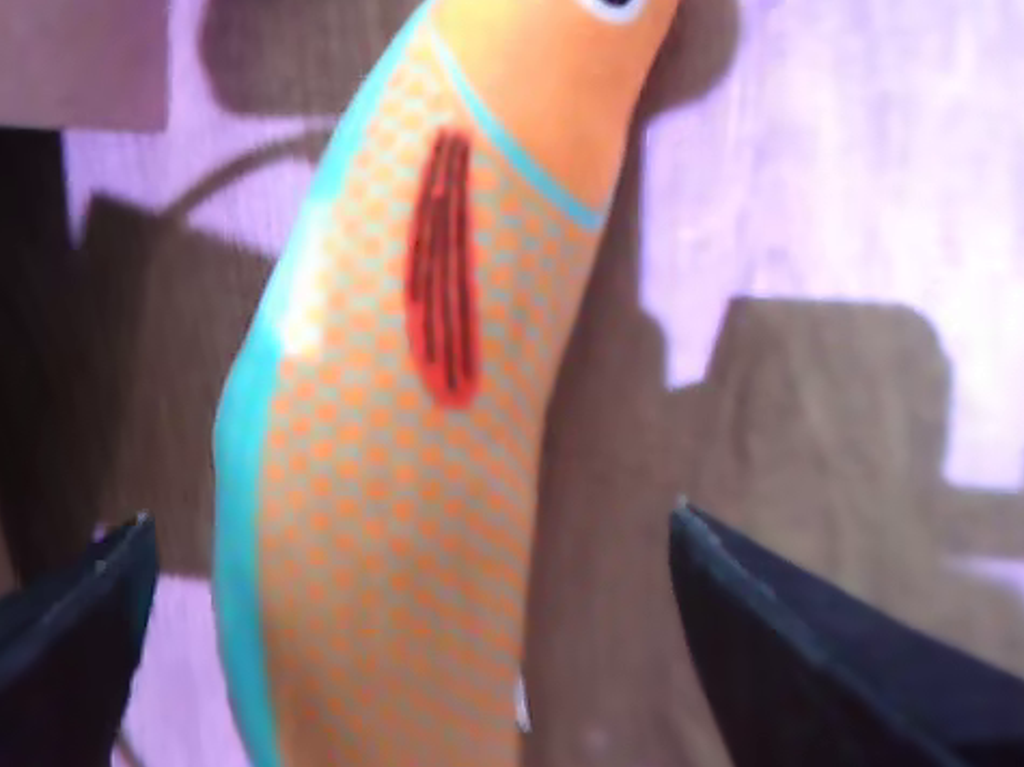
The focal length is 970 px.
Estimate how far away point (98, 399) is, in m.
0.217
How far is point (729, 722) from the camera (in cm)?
11.4
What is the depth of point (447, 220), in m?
0.136
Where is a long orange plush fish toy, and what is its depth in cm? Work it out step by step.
Location: (425, 425)
Edges: (266, 286), (564, 348)
Apparent size = √((564 − 266)² + (348 − 286)²) = 304 px
True size ≈ 4.6 cm
Distance = focal length × true size / apparent size = 970 × 4.6 / 304 = 14.7 cm
